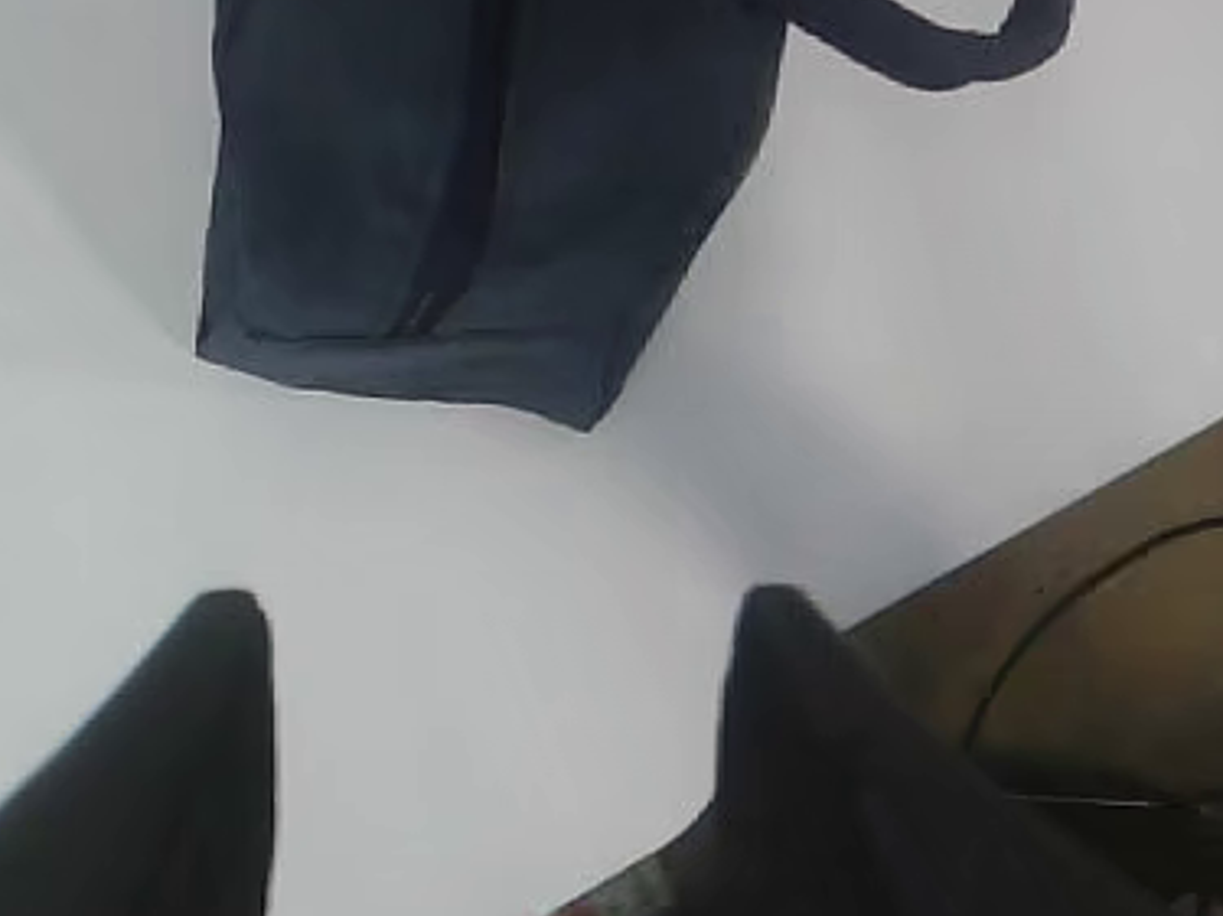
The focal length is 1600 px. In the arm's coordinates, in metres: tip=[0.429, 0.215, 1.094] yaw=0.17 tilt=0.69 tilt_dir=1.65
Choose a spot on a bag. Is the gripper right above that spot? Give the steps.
Bag: at (516, 236)
Spot straight below the gripper: (379, 783)
Error right in the picture ~ 0.023 m
Error up in the picture ~ 0.116 m
Picture right, in the arm's axes = (cos(yaw), sin(yaw)) = (cos(0.17), sin(0.17)) = (0.986, 0.169)
Picture up, in the arm's axes = (-sin(yaw), cos(yaw)) = (-0.169, 0.986)
Move = error right * picture right + error up * picture up = 0.023 * (0.986, 0.169) + 0.116 * (-0.169, 0.986) = (0.003, 0.118) m
New position = tip + move = (0.429, 0.215) + (0.003, 0.118) = (0.432, 0.333) m
Length of the move = sqrt(0.003**2 + 0.118**2) = 0.118 m
Lined up (within 0.02 m)? 0.118 >= 0.02, so no
